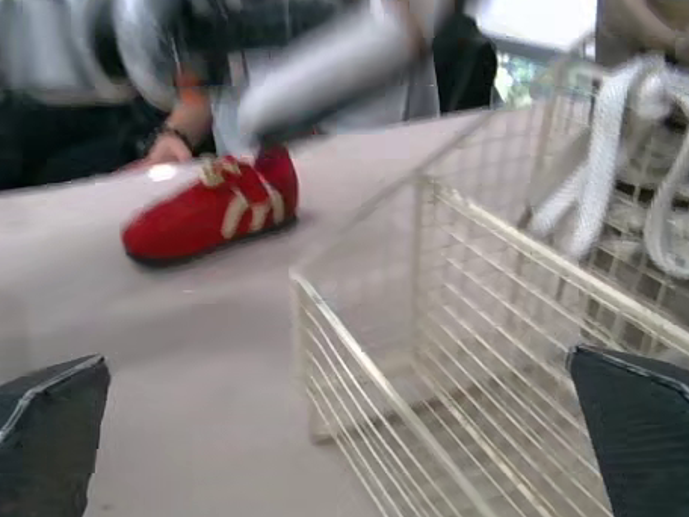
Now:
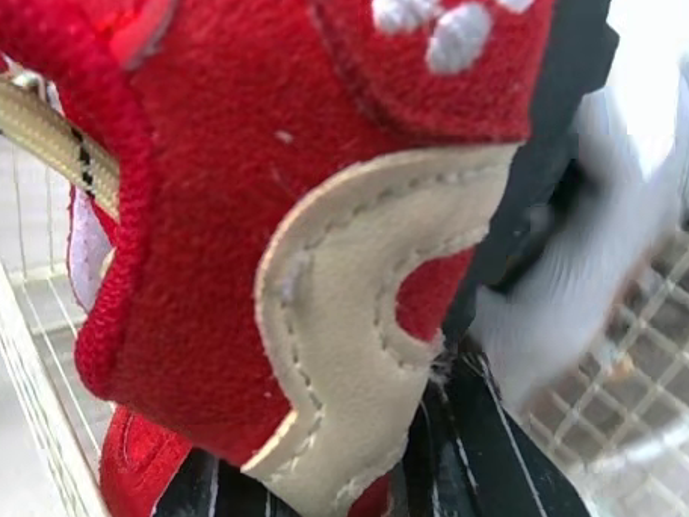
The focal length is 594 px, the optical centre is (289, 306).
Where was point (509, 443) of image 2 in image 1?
on the gripper
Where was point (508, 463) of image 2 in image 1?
on the gripper
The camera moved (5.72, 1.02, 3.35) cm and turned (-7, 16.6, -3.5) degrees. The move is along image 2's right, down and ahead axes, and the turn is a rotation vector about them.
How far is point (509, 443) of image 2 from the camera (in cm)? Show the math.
In image 1: it moves with the camera, so can't triangulate
Depth by eye ≈ 6.7 cm
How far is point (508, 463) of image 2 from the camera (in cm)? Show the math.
In image 1: it moves with the camera, so can't triangulate
Depth by eye ≈ 6.4 cm
